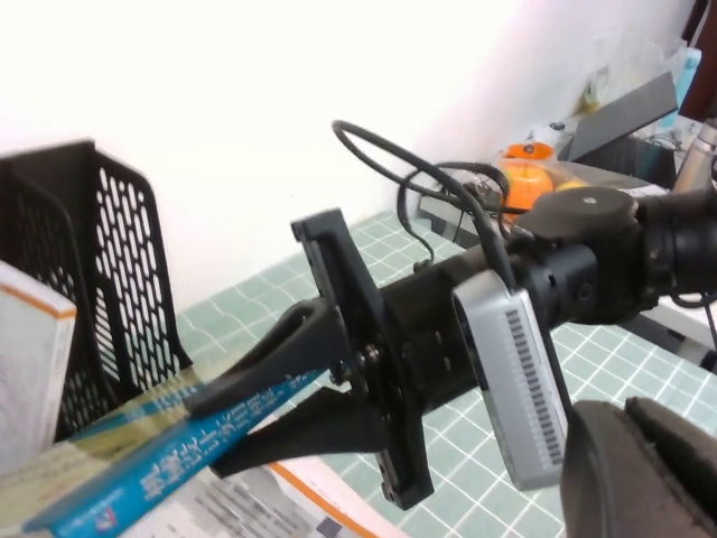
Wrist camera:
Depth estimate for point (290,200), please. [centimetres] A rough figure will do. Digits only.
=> 91
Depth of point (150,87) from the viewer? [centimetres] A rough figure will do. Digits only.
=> 65
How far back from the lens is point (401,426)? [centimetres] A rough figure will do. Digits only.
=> 32
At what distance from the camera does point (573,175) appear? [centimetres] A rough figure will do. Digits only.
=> 122
